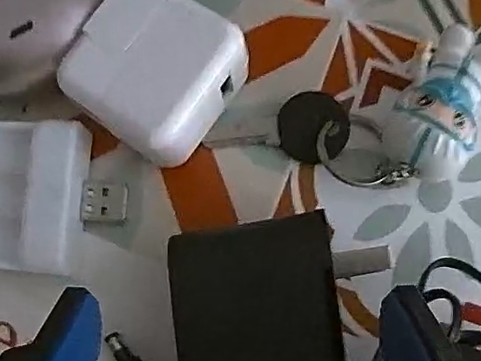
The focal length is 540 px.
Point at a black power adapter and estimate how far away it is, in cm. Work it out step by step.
Pixel: (253, 290)
Endpoints: (175, 334), (337, 314)
Span in pixels = sqrt((337 - 175)**2 + (334 - 314)**2) = 163 px
True span ~ 4.0 cm
Distance = focal length * true span / span in pixels = 540 * 4.0 / 163 = 13.3 cm
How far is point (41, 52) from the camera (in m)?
0.158
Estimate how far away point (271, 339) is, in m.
0.124
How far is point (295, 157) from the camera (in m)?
0.164
